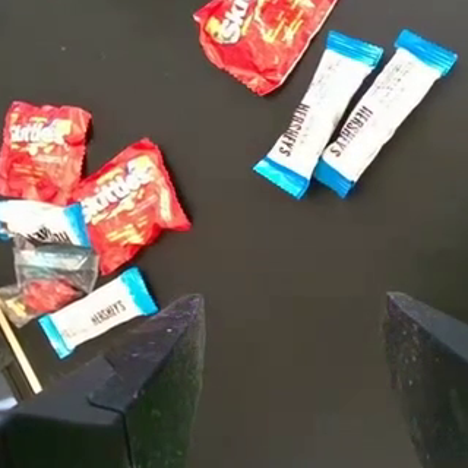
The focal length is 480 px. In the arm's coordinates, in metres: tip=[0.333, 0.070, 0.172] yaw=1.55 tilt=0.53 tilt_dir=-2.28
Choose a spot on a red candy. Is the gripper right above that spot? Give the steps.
Red candy: pixel (38, 171)
Where the gripper would land: (403, 256)
Offset right in the picture ≈ -0.258 m
Offset up in the picture ≈ 0.056 m
Picture right, in the arm's axes = (cos(yaw), sin(yaw)) = (cos(1.55), sin(1.55)) = (0.021, 1.000)
Picture up, in the arm's axes = (-sin(yaw), cos(yaw)) = (-1.000, 0.021)
Move = offset right × picture right + offset up × picture up = -0.258 × (0.021, 1.000) + 0.056 × (-1.000, 0.021) = (-0.061, -0.257) m
New position = tip + move = (0.333, 0.070) + (-0.061, -0.257) = (0.272, -0.187) m
Distance to move = √((-0.061)² + (-0.257)²) = 0.264 m
Lined up (within 0.02 m)? 0.264 ≥ 0.02, so no
